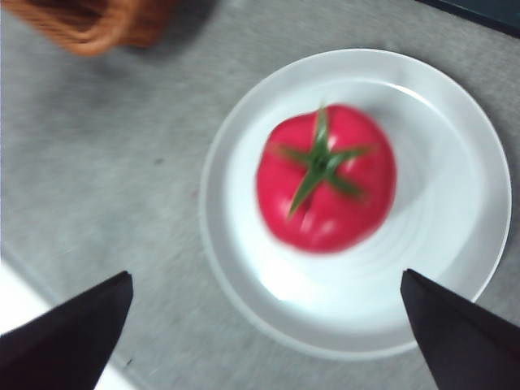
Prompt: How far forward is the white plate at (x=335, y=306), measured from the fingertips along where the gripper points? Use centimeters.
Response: 8.6 cm

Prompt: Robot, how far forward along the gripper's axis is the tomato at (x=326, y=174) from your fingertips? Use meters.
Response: 0.062 m

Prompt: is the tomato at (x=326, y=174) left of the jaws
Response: no

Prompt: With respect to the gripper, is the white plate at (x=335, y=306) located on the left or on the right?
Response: right

